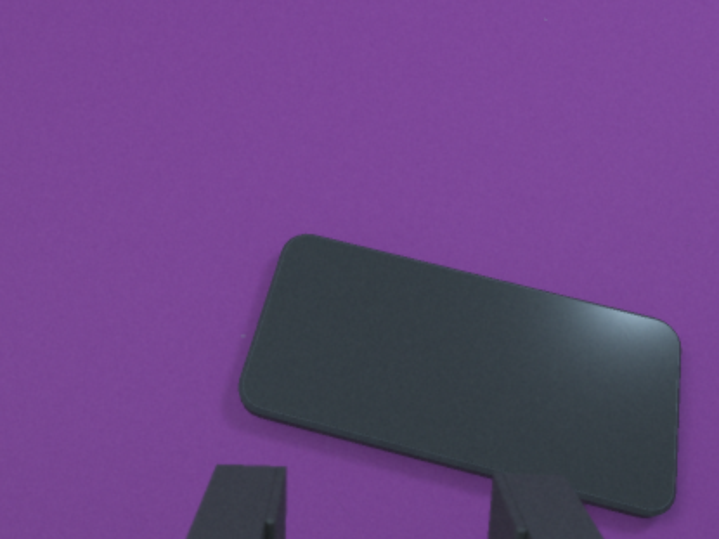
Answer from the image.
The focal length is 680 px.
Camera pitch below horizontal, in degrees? 62
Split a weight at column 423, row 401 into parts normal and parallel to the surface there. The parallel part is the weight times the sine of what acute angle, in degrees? 0
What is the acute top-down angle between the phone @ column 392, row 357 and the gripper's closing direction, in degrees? 12
